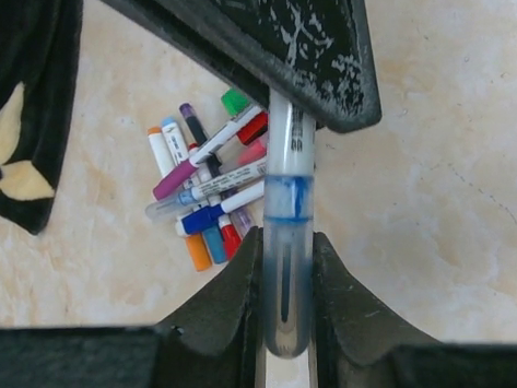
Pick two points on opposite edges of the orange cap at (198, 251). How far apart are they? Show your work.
True span: about 2.6 cm
Opposite edges: (193, 236), (204, 269)
Span in pixels = sqrt((204 - 193)^2 + (269 - 236)^2) = 35 px
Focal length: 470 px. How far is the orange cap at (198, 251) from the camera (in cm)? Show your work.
Depth = focal length * true span / span in pixels = 470 * 2.6 / 35 = 34.9 cm
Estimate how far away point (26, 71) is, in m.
0.444
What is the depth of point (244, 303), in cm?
9.1
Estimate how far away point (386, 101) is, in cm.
29.7
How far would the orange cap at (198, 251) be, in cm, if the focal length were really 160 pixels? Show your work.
Depth = focal length * true span / span in pixels = 160 * 2.6 / 35 = 11.9 cm
